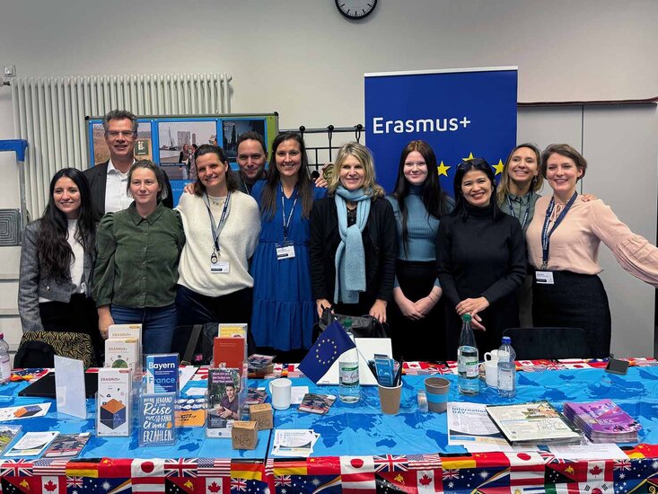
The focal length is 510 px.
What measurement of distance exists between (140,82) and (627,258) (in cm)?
372

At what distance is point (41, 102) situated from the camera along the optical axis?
13.7 ft

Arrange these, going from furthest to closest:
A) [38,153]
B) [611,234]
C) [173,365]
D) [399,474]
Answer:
[38,153] > [611,234] > [173,365] > [399,474]

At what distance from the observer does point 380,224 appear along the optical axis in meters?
2.76

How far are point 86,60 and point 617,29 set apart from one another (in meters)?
4.42

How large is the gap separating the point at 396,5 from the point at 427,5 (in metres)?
0.26

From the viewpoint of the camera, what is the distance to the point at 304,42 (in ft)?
14.1

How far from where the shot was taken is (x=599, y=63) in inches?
170

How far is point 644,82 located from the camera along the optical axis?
433 cm

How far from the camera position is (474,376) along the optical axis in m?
1.83

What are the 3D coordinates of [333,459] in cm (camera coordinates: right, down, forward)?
(1, 57, 139)

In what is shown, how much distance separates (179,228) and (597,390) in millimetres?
2038

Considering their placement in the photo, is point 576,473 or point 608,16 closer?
point 576,473

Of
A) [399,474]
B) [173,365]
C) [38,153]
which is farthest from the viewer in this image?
[38,153]

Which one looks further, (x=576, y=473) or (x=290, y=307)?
(x=290, y=307)

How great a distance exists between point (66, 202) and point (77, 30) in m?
2.51

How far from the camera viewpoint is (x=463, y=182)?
267cm

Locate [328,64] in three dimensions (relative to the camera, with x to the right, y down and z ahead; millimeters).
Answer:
(-10, -1541, 4332)

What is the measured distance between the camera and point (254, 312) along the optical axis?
9.19 ft

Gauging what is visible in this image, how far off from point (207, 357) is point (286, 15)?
10.4 ft

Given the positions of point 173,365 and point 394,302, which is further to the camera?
point 394,302

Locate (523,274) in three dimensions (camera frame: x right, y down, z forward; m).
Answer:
(0.99, 0.14, 2.65)

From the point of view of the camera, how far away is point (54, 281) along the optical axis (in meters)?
2.52
